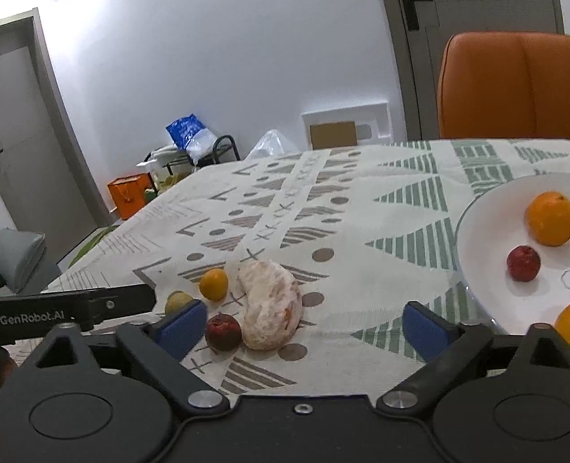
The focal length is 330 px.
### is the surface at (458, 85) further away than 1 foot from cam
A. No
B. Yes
B

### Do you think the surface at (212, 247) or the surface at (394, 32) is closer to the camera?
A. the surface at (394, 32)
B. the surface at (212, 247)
B

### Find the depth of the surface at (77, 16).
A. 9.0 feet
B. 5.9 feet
B

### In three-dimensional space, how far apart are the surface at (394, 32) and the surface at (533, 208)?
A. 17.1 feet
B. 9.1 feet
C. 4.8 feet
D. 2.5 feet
C

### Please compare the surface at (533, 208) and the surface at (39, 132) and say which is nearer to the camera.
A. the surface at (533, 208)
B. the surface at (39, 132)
A

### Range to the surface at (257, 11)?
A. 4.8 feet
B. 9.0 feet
A

